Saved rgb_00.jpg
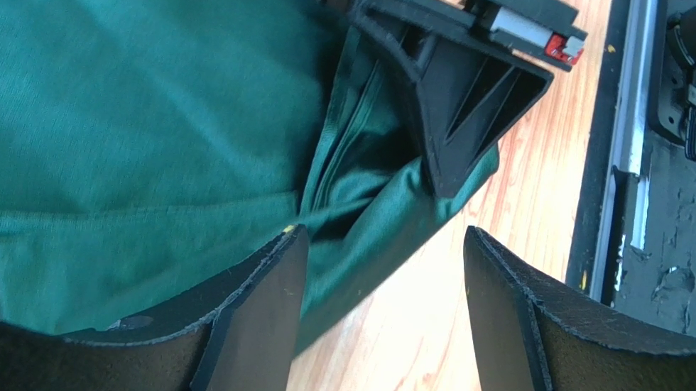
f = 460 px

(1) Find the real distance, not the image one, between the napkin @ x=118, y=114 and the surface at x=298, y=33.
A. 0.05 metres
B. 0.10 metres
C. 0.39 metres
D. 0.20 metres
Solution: B. 0.10 metres
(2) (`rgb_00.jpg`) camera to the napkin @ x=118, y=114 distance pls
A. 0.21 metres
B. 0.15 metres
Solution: A. 0.21 metres
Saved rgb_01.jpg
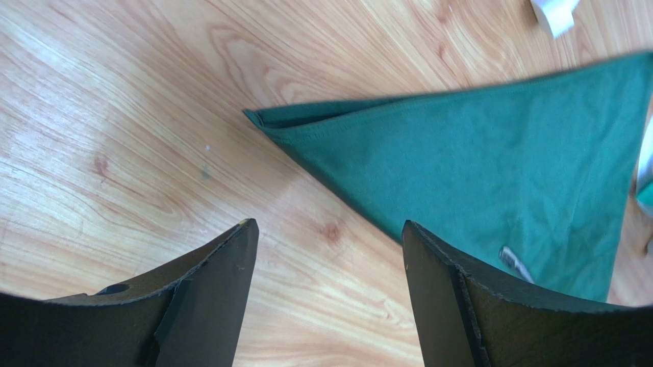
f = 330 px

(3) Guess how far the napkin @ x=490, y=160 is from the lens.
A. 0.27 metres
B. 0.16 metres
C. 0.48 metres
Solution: A. 0.27 metres
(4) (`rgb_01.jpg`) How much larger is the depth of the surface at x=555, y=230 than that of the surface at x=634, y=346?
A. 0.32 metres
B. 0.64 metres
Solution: A. 0.32 metres
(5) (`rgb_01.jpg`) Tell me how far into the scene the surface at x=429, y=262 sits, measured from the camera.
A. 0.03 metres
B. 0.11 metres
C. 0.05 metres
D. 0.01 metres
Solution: B. 0.11 metres
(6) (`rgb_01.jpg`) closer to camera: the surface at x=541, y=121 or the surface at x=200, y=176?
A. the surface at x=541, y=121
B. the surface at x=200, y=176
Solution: B. the surface at x=200, y=176
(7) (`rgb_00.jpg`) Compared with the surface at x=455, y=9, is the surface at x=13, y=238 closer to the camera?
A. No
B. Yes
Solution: A. No
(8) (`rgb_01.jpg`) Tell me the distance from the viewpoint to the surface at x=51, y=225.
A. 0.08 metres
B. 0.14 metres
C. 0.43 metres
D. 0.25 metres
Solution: B. 0.14 metres
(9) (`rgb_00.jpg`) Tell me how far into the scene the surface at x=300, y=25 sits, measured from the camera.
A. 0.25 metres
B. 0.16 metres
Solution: A. 0.25 metres
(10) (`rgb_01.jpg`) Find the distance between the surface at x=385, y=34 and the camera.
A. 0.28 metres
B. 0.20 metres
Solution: B. 0.20 metres
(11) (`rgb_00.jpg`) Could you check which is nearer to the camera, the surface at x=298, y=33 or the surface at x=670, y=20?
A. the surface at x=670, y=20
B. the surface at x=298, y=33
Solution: B. the surface at x=298, y=33
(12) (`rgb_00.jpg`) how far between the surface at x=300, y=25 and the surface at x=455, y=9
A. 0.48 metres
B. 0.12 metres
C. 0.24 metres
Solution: B. 0.12 metres
